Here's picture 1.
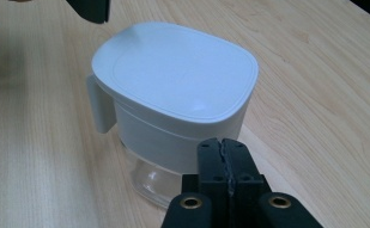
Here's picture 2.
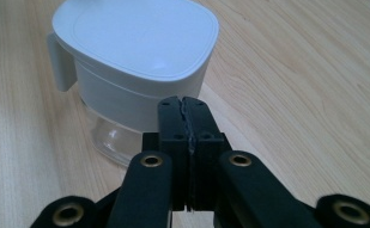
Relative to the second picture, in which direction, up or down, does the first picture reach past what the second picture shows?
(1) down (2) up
(2) up
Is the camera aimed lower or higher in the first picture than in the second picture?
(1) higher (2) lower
(1) higher
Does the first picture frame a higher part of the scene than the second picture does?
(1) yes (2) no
(1) yes
